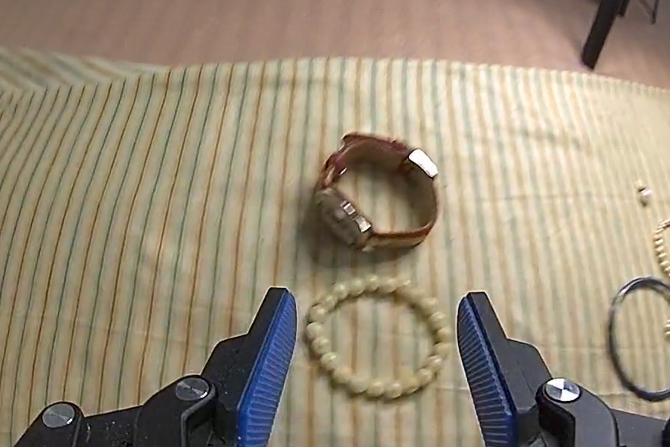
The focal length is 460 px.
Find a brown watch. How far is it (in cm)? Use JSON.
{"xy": [344, 218], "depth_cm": 20.3}
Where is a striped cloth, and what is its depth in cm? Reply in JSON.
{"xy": [72, 224], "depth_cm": 18.9}
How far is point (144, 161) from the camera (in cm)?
21.5
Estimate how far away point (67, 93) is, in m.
0.22
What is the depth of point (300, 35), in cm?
28.4
